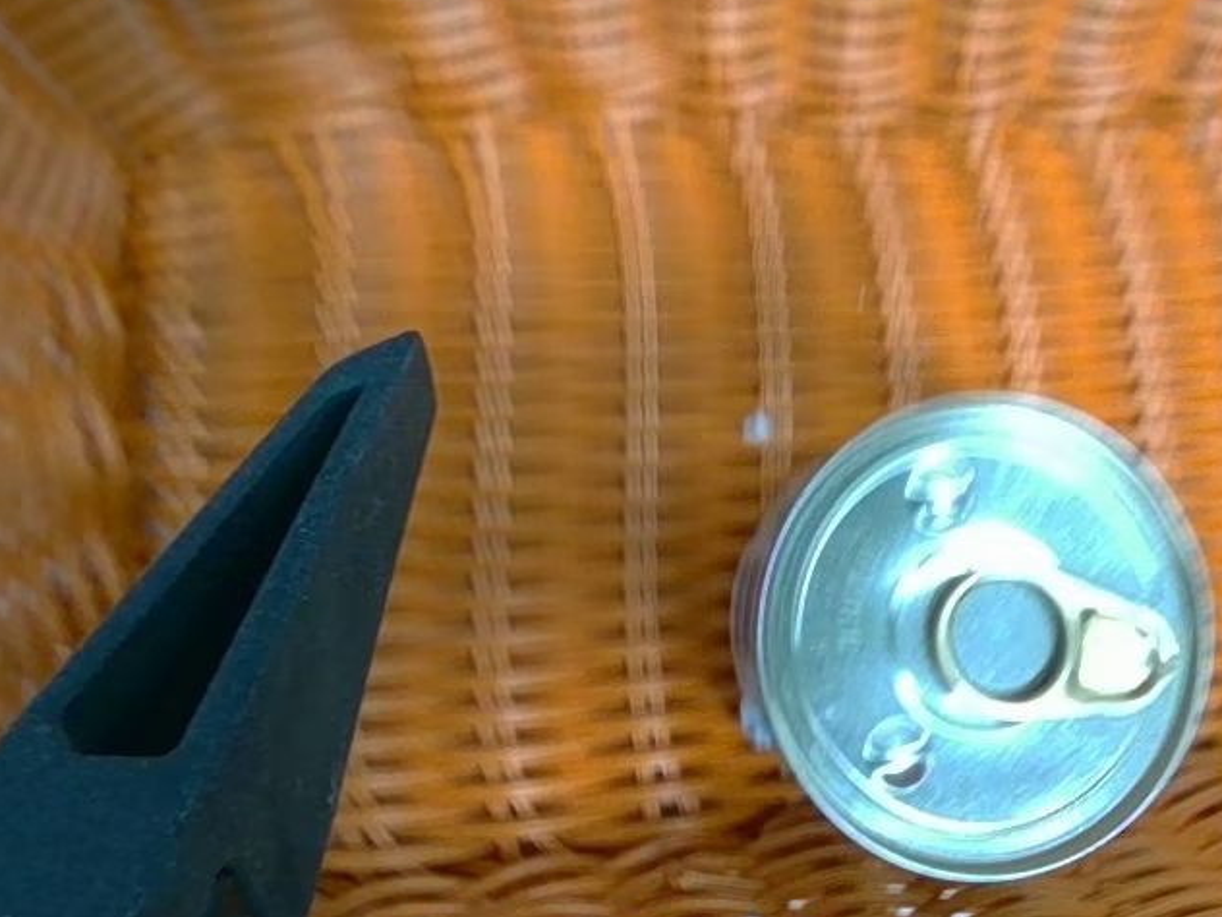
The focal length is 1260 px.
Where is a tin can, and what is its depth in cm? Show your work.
Location: (973, 587)
Edge pixels: (815, 801), (1150, 466)
Size in pixels = √((1150 - 815)² + (801 - 466)²) = 474 px
Real size ≈ 6.8 cm
Depth = focal length · real size / size in pixels = 1260 · 6.8 / 474 = 18.1 cm
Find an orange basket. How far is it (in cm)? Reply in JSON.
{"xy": [793, 74], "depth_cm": 21.1}
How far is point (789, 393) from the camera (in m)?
0.215
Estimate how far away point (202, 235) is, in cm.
20.0
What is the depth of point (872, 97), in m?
0.218
